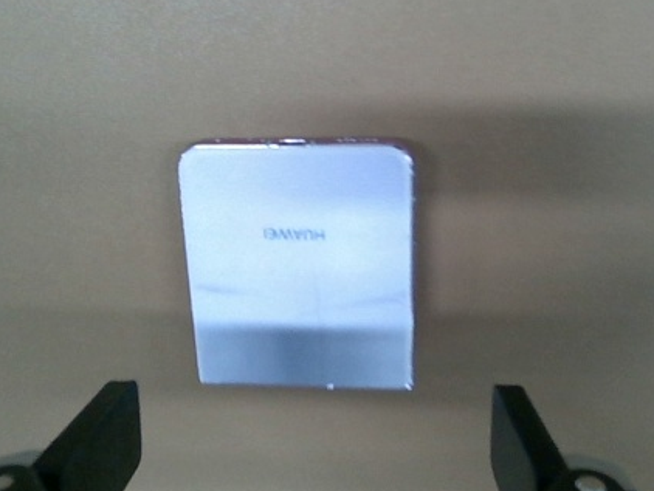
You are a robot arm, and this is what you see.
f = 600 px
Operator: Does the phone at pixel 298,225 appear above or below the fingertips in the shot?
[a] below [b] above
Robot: [b] above
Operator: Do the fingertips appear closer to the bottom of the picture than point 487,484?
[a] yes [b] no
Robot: [b] no
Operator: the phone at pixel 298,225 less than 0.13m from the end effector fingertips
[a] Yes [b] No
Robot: [a] Yes
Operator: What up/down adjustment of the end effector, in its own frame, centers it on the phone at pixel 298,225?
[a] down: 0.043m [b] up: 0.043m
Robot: [b] up: 0.043m
